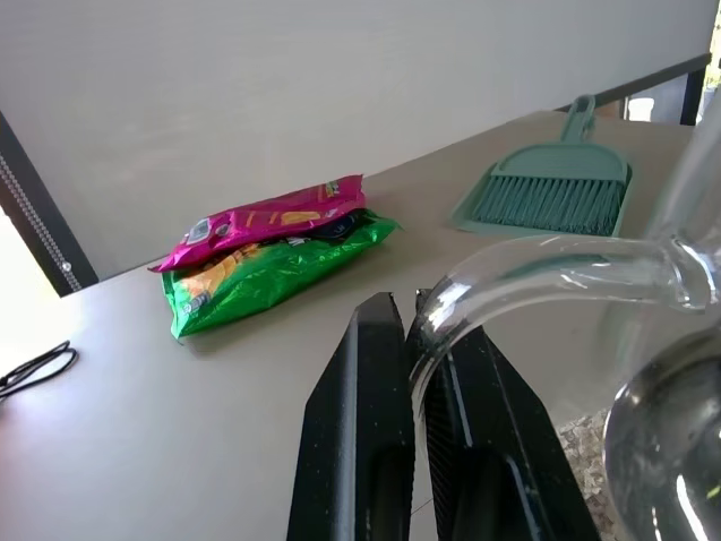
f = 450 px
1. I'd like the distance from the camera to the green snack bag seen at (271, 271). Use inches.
13.8 inches or so.
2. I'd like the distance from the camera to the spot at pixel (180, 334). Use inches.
13.0 inches or so.
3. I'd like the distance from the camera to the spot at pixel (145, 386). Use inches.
11.6 inches or so.
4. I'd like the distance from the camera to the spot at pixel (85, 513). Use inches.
8.5 inches or so.
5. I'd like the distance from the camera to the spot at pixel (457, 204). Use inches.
17.1 inches or so.
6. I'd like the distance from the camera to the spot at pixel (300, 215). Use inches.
16.5 inches or so.
